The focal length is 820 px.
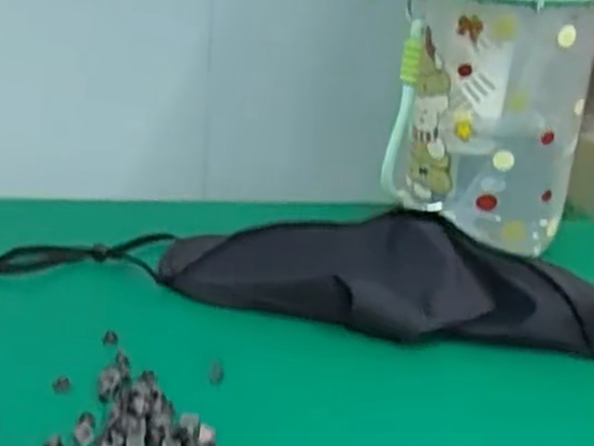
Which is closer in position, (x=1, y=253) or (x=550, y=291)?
(x=550, y=291)

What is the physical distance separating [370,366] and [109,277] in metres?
0.14

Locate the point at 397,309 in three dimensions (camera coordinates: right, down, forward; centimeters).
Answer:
(4.2, 3.6, 34.6)

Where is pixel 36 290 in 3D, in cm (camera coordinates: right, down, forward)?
(-12.2, 3.2, 37.9)

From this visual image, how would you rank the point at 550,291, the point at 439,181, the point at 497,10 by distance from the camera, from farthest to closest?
the point at 439,181 > the point at 497,10 > the point at 550,291

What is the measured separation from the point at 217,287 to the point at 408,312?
84mm

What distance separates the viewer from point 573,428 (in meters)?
0.41

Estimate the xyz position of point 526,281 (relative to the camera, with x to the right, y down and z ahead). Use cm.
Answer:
(9.5, 2.4, 34.7)

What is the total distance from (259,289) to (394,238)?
65 mm

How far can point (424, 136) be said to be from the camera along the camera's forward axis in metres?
0.42

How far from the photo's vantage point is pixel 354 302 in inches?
13.61

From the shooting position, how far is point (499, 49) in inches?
15.81

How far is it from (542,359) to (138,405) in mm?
232

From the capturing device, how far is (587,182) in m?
0.51

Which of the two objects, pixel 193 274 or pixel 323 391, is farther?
pixel 323 391

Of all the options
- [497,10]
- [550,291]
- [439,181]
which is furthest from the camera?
[439,181]

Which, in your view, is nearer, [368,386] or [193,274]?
[193,274]

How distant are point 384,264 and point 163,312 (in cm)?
10.9

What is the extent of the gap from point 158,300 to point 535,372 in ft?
0.65

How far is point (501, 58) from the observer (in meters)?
0.41

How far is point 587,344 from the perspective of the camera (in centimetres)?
34.1

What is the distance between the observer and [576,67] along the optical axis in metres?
0.39

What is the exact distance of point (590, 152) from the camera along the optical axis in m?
0.50
